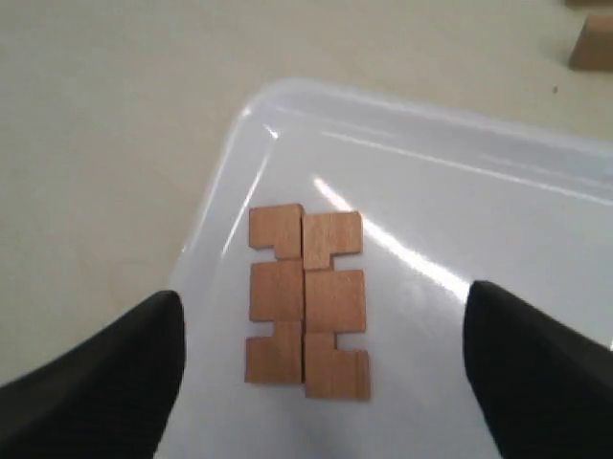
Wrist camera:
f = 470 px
the white tray at column 460, row 220 observed depth: 7.7 in
the white tray at column 460, row 220 to point column 420, row 295 straight line: 1.4 in
point column 279, row 217 depth beyond point column 469, row 328: 3.7 in
lens-to-point column 427, row 153 distance: 8.0 in
